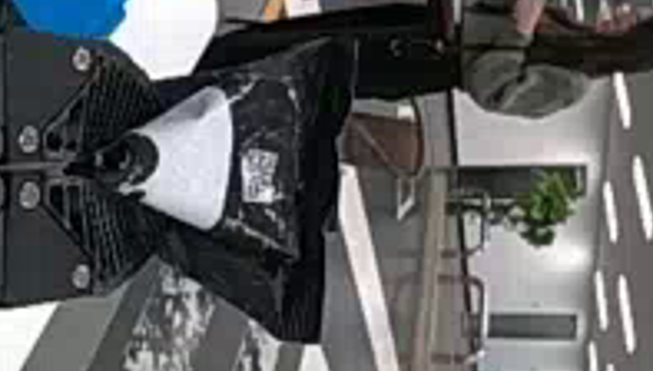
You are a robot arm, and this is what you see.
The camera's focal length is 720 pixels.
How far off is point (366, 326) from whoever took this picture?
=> ~501.7 centimeters
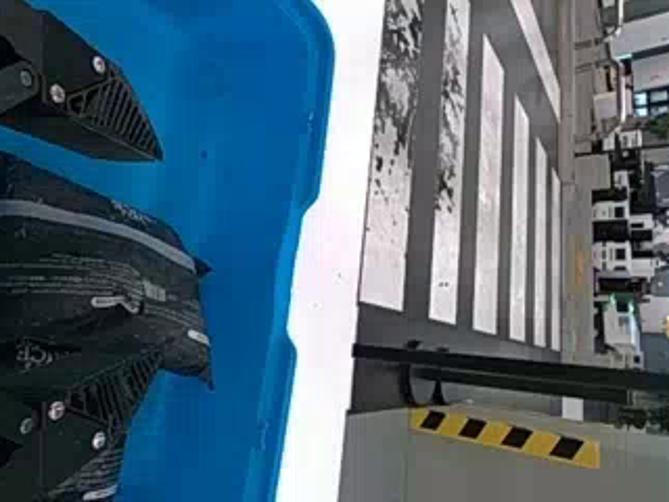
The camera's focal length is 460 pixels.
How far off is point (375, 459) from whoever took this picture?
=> ~191.4 centimeters
